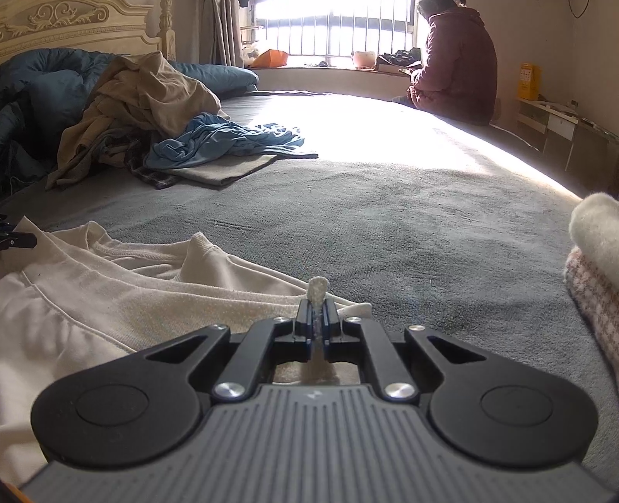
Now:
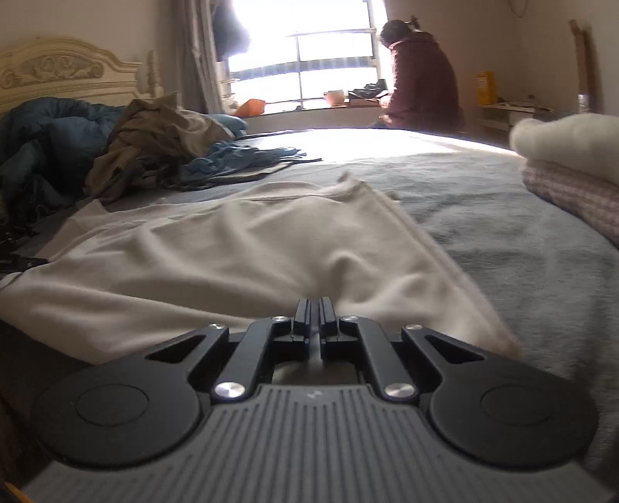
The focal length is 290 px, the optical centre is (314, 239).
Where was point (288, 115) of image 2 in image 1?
[310, 71]
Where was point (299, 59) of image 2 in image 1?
[330, 14]
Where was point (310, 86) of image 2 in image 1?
[339, 42]
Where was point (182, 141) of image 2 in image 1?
[154, 114]
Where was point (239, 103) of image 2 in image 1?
[259, 52]
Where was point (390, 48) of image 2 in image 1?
[428, 20]
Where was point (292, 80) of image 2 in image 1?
[320, 33]
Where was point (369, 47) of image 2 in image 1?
[407, 12]
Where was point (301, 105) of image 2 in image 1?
[326, 60]
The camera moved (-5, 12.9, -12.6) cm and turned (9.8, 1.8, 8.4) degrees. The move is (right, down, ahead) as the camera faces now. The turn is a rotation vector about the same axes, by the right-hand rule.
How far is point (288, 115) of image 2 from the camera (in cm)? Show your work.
Same point in image 1: (310, 71)
Lens distortion: too large to triangulate
Depth by eye ≈ 227.4 cm
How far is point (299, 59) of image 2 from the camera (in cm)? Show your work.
Same point in image 1: (330, 14)
Lens distortion: too large to triangulate
Depth by eye ≈ 272.1 cm
